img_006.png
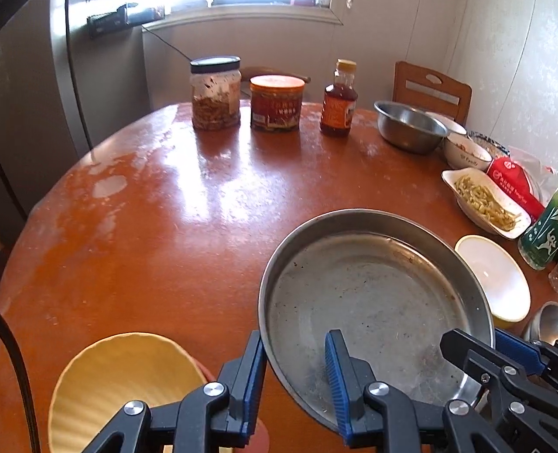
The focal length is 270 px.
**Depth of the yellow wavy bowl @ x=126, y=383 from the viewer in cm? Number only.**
14.9

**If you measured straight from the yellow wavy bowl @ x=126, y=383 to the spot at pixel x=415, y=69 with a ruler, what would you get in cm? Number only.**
135.0

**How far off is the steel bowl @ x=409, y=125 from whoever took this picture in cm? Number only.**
43.1

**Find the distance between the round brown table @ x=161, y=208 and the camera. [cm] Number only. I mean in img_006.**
32.0

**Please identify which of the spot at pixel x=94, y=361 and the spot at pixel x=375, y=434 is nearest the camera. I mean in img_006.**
spot at pixel x=375, y=434

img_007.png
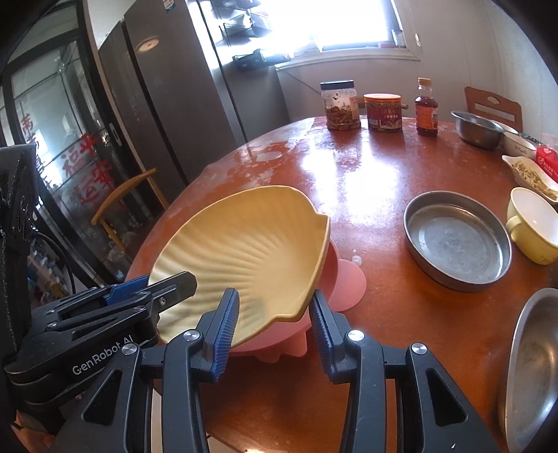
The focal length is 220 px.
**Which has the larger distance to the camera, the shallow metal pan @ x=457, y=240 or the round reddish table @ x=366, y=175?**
round reddish table

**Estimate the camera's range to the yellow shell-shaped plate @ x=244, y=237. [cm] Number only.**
18.1

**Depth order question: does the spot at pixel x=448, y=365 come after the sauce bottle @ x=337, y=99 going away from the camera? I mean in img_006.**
No

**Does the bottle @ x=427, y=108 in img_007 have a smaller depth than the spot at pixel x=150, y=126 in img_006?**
Yes

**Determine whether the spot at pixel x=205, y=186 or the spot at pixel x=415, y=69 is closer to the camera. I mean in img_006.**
spot at pixel x=205, y=186

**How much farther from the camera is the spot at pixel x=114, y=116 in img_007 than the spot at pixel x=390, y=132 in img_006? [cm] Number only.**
57.5

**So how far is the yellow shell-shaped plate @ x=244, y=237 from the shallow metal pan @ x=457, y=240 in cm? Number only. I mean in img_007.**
22.7

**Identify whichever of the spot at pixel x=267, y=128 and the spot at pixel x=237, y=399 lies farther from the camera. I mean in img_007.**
spot at pixel x=267, y=128

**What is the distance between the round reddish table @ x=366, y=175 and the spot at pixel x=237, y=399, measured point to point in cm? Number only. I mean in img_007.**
33.9

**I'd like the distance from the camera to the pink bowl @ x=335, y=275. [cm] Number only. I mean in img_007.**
15.6

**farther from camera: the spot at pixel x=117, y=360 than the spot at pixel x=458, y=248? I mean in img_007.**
No

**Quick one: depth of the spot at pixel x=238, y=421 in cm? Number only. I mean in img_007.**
11.5

